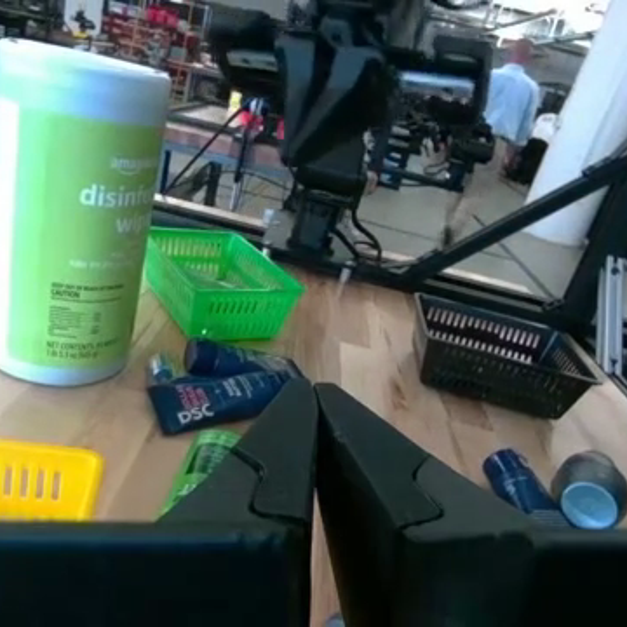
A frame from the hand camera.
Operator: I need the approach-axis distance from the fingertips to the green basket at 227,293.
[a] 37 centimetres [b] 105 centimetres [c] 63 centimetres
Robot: a
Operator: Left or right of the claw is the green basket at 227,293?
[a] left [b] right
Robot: a
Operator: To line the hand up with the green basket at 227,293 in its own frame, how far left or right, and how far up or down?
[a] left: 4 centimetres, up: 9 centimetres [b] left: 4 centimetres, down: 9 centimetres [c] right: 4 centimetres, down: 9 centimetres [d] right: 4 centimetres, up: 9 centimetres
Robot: b
